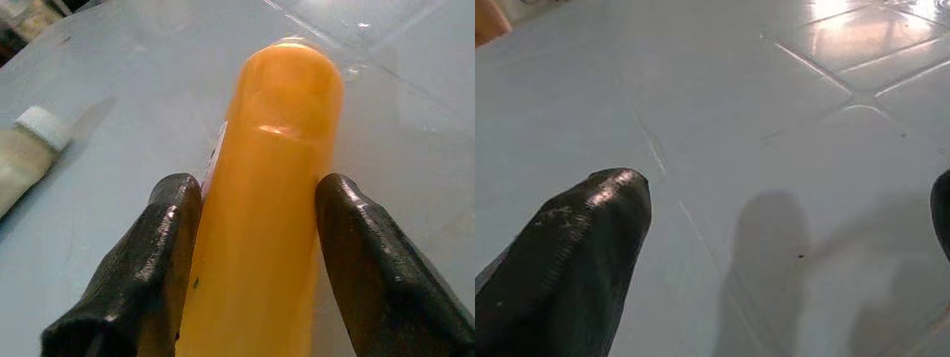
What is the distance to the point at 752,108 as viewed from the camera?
0.854 feet

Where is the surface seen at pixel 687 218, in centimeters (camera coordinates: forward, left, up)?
(19.4, 1.0, -1.6)

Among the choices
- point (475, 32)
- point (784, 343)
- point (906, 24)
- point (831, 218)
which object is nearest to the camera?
point (784, 343)

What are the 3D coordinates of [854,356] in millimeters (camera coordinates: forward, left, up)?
(134, -41, -51)

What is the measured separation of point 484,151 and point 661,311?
15.7cm

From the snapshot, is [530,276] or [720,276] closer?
[530,276]

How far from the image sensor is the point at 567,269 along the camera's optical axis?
6.9cm

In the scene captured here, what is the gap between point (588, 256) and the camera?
0.075 m

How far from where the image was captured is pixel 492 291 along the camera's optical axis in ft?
0.213

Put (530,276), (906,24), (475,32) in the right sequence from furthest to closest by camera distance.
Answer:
(475,32)
(906,24)
(530,276)

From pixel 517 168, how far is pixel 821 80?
6.85 inches

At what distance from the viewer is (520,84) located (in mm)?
334

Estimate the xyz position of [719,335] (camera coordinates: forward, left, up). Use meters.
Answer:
(0.147, -0.002, -0.048)

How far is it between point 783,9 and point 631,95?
7.07 inches

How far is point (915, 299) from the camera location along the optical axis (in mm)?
145

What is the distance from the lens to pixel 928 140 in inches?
8.36

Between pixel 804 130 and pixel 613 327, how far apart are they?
0.552 ft

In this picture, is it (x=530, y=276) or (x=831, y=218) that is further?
(x=831, y=218)

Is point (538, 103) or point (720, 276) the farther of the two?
point (538, 103)

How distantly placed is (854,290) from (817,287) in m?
0.012

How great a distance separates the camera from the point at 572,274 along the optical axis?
2.74 inches

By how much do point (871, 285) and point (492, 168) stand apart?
0.192m

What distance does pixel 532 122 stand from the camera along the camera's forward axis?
283mm
